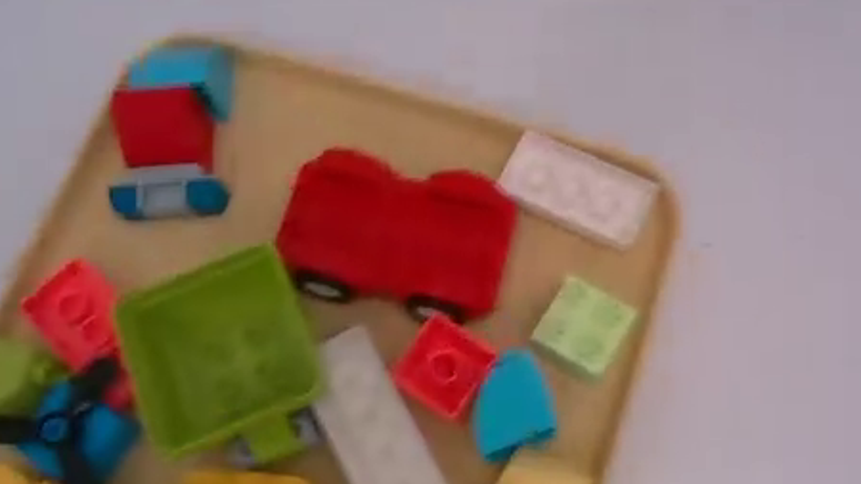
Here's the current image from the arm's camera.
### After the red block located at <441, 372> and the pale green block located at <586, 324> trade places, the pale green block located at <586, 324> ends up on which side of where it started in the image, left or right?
left

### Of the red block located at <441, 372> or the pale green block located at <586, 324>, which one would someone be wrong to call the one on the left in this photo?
the pale green block

